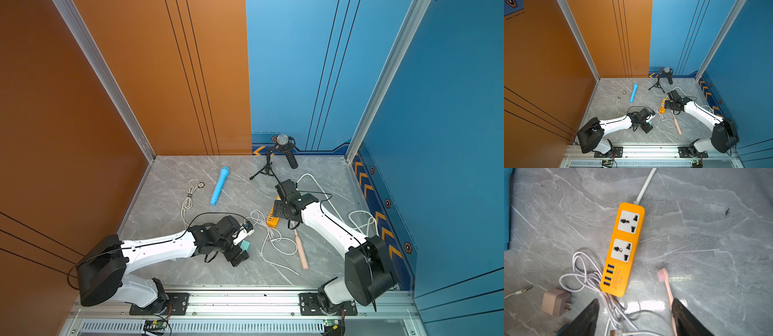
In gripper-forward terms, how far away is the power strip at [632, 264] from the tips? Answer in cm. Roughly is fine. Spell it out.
eight centimetres

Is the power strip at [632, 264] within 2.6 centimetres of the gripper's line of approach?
yes

